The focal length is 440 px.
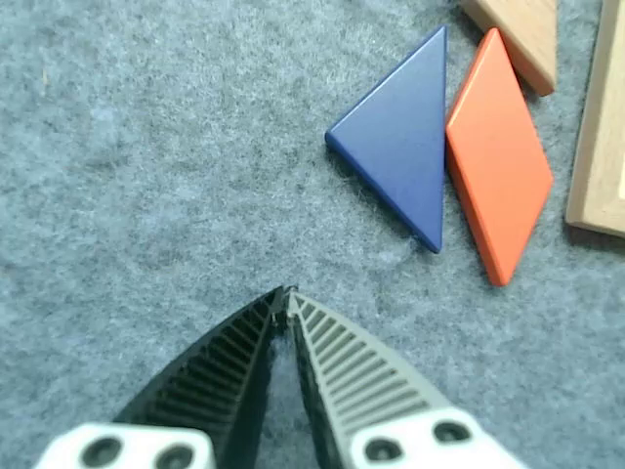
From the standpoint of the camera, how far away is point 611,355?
13.5 centimetres

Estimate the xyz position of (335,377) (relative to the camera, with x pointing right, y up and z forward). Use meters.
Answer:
(0.005, -0.030, 0.092)

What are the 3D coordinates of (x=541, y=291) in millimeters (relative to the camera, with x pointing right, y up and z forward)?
(70, -18, 135)

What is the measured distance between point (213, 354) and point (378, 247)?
5.8cm

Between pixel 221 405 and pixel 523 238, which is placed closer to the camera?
pixel 221 405

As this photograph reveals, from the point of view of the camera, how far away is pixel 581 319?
5.32 inches

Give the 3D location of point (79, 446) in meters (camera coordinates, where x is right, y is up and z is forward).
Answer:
(-0.037, -0.034, 0.071)

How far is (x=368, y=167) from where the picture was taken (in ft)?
0.408

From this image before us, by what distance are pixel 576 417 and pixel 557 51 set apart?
0.113 meters

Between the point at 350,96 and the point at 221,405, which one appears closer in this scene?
the point at 221,405

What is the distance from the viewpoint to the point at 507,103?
0.127m

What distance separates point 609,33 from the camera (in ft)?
0.431

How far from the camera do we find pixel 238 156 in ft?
0.433

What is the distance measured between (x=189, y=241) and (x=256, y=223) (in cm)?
2.0

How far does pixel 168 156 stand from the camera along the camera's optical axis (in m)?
0.131

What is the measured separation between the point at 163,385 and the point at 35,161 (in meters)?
0.083

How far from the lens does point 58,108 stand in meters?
0.130

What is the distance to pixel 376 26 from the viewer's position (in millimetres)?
135

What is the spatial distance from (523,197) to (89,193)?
4.96 inches

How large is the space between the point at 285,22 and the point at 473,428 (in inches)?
4.65

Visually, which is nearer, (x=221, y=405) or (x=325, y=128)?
(x=221, y=405)
